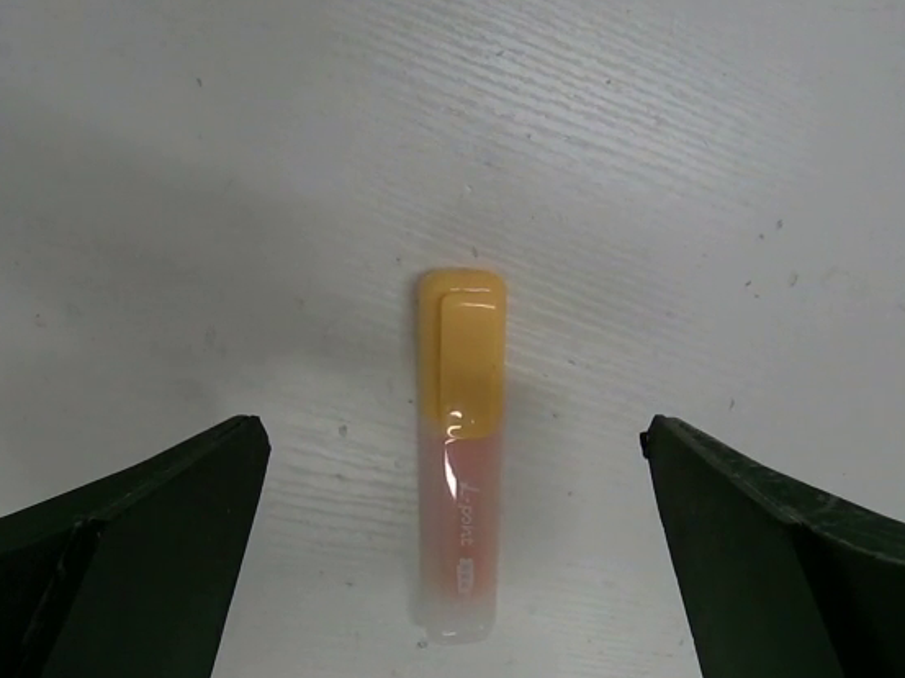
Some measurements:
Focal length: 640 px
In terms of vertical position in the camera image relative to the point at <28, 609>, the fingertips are further up.
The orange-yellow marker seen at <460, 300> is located 3.6 cm from the end effector's fingertips.
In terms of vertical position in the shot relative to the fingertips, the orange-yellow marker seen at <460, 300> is further up.
